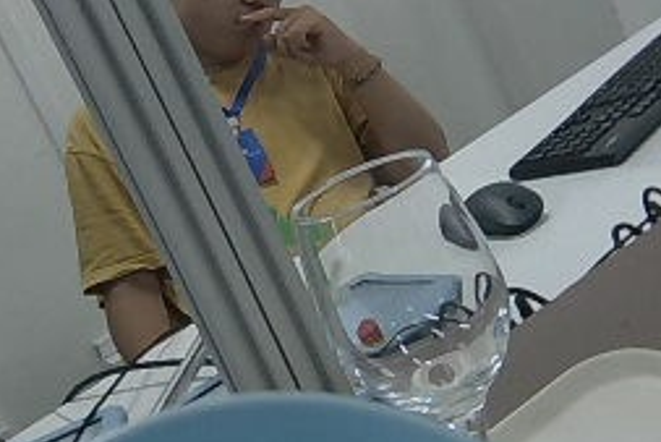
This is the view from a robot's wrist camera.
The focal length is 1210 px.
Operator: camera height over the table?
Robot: It's 32 cm up.
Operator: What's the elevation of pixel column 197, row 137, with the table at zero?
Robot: It's 22 cm up.
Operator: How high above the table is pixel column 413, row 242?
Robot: Its height is 16 cm.
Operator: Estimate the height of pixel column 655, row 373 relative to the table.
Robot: It's 0 cm up.
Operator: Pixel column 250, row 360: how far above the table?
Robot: Its height is 10 cm.
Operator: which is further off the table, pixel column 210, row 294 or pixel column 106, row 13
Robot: Pixel column 106, row 13 is higher.
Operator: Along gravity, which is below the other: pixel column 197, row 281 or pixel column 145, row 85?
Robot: It's pixel column 197, row 281.
